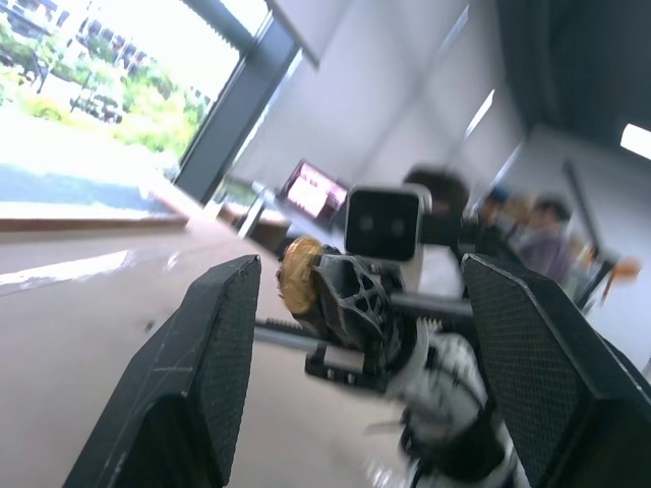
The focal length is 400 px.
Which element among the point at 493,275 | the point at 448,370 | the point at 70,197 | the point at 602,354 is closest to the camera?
the point at 602,354

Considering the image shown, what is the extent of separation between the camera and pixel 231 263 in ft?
0.311

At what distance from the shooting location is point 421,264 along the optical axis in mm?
213

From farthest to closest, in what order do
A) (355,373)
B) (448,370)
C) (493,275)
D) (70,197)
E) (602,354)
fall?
1. (70,197)
2. (448,370)
3. (355,373)
4. (493,275)
5. (602,354)

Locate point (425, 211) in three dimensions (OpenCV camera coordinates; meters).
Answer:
(0.053, -0.017, 0.210)

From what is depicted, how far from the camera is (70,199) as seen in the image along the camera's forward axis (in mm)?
442

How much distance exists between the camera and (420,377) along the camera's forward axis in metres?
0.259

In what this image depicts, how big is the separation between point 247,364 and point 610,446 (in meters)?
0.067

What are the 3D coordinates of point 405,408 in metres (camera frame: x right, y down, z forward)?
(0.055, 0.114, 0.276)

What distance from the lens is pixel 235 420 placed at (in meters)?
0.078

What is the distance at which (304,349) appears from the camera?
0.175 meters

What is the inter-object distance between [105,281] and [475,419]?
0.328 metres

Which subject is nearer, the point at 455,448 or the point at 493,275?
the point at 493,275

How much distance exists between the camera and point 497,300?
8.7cm

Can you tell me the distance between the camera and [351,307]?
0.484 ft

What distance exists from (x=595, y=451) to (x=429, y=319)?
0.120 m

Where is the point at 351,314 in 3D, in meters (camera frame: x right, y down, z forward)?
(0.010, 0.026, 0.148)

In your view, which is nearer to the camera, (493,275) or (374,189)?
(493,275)

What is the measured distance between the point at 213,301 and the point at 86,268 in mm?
348

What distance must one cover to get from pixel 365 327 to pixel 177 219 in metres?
0.520

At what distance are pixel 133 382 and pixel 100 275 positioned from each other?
1.154 feet

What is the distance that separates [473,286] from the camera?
0.103 m

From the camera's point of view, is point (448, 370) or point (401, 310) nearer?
point (401, 310)
